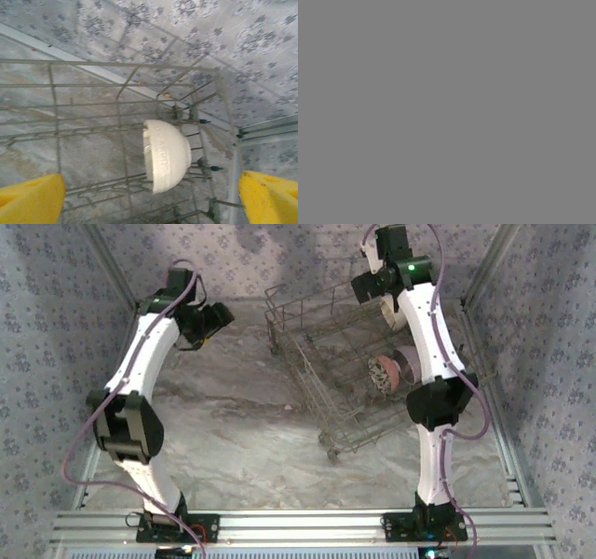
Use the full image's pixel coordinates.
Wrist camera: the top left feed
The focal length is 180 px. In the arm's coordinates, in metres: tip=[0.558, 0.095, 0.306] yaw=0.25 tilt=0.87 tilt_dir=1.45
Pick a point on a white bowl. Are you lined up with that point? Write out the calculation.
White bowl: at (165, 156)
Where the gripper would land if lowered straight down: (92, 180)
Gap right in the image ≈ 0.074 m
Gap up in the image ≈ 0.028 m
Image right, in the arm's axes = (cos(yaw), sin(yaw)) = (cos(0.25), sin(0.25)) = (0.969, 0.247)
Image up, in the arm's axes = (-sin(yaw), cos(yaw)) = (-0.247, 0.969)
Move = gap right × image right + gap up × image up = 0.074 × (0.969, 0.247) + 0.028 × (-0.247, 0.969) = (0.065, 0.045) m
Goal = tip + move = (0.558, 0.095) + (0.065, 0.045) = (0.623, 0.140) m
Length of the move = √(0.065² + 0.045²) = 0.079 m
Lined up (within 0.02 m)? 0.079 ≥ 0.02, so no
